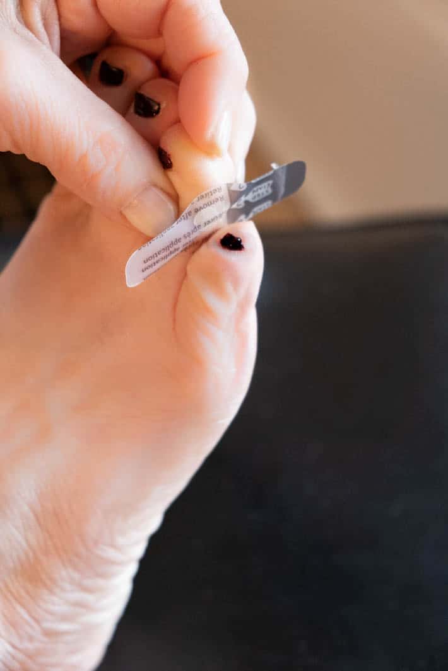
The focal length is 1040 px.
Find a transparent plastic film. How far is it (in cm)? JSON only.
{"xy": [214, 216], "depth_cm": 28.0}
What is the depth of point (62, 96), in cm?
26.0
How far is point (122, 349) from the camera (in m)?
0.316
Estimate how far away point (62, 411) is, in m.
0.329
